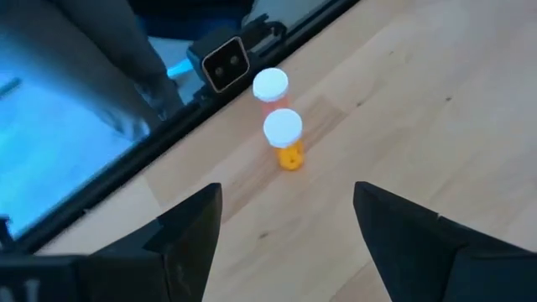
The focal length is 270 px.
From the fingertips, the distance to the white cap at (282, 126) comes to 3in.
